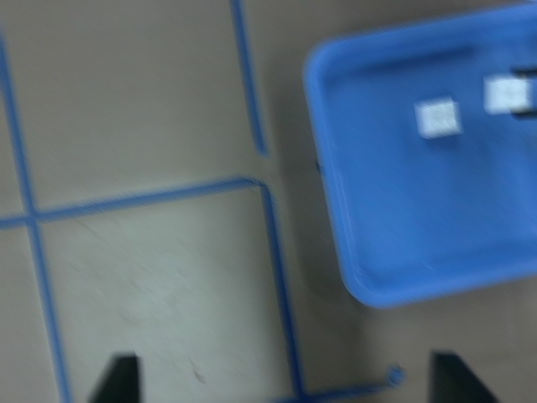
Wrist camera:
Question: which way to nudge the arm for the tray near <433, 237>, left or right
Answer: right

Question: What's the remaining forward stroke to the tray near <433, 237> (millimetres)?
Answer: 342

